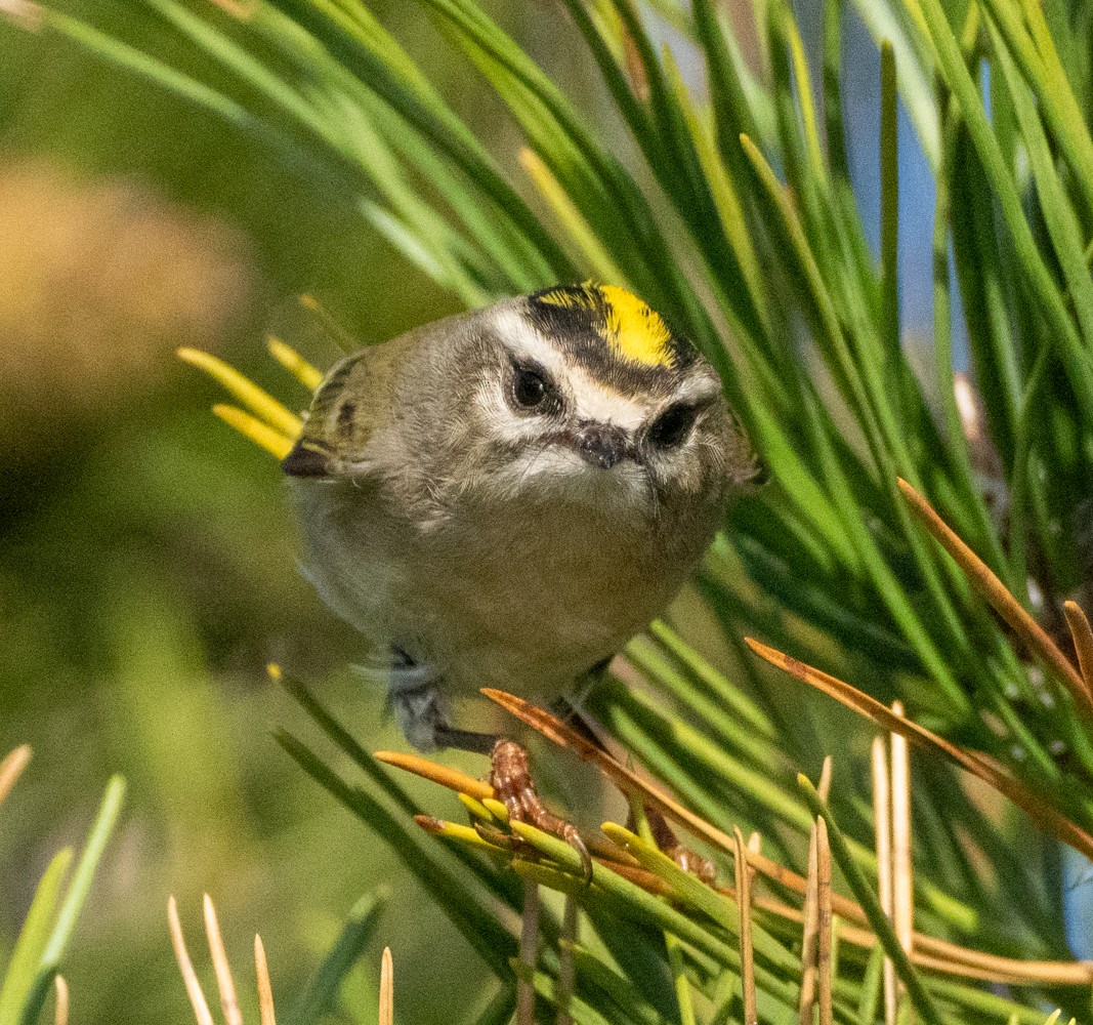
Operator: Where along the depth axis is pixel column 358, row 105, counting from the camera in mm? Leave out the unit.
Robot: 196
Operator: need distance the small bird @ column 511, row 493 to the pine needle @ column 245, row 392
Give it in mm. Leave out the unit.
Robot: 36
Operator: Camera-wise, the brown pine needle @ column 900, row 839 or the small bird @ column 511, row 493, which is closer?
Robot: brown pine needle
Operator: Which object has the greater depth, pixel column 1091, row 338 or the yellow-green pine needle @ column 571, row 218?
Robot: yellow-green pine needle @ column 571, row 218
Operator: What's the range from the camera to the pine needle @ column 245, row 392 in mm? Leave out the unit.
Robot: 200
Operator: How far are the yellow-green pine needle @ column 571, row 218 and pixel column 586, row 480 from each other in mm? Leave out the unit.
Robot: 33
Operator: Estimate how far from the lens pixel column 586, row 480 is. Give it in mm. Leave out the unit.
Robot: 217
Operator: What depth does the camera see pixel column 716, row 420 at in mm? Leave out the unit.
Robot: 229
